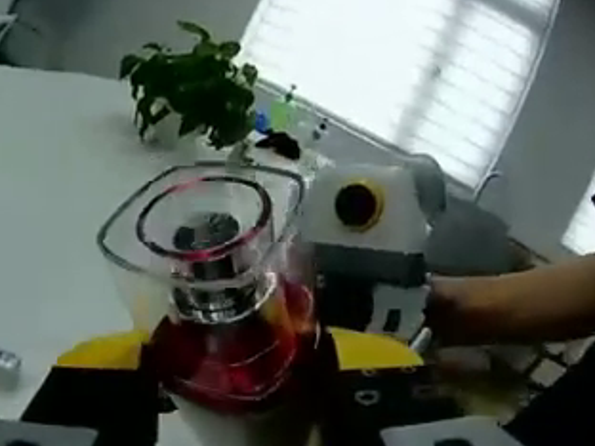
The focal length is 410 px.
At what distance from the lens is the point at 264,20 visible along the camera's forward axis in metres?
2.390

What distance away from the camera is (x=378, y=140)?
7.856 feet

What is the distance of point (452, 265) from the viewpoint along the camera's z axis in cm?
173.3

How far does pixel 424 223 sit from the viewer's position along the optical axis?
0.213 m

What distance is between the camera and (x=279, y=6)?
234.9 centimetres

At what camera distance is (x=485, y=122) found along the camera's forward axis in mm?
2223

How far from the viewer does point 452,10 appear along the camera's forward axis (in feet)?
6.894

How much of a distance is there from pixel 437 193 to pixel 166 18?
2.811m

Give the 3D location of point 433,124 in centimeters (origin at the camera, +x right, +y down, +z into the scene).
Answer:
(84.4, -56.1, 230.6)

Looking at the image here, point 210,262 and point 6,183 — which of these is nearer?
point 210,262

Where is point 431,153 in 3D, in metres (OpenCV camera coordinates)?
(0.831, -0.395, 2.350)

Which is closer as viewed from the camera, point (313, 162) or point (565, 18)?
point (313, 162)

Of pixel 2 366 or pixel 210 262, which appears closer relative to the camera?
pixel 210 262

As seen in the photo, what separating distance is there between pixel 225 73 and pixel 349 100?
149.0 centimetres

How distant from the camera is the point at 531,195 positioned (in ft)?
7.179

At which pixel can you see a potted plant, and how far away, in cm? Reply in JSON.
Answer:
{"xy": [187, 90], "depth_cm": 89.4}

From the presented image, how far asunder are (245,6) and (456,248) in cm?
196.5

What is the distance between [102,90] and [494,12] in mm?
2256
